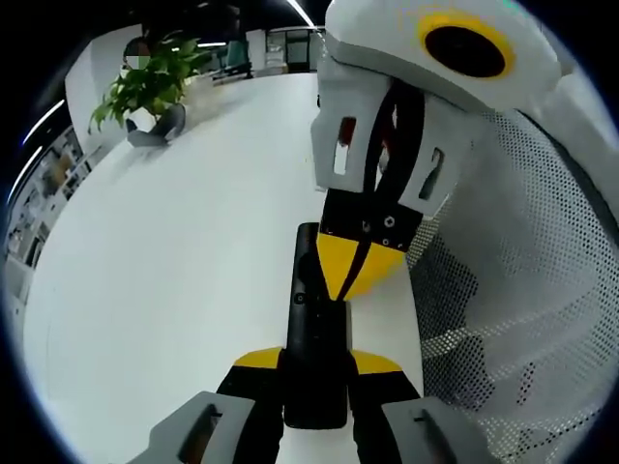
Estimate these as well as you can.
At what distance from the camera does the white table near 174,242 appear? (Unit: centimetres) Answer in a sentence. The white table near 174,242 has a depth from the camera of 17.9 centimetres.
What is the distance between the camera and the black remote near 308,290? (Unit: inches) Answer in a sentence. The range from the camera to the black remote near 308,290 is 5.4 inches.
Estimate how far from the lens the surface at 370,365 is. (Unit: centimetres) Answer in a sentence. Measured from the camera, the surface at 370,365 is 8.4 centimetres away.
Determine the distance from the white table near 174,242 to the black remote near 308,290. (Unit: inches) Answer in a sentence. The direct distance between the white table near 174,242 and the black remote near 308,290 works out to 6.2 inches.
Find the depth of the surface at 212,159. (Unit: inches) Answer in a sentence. From the lens, the surface at 212,159 is about 10.6 inches away.
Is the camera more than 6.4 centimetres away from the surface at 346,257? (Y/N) Y
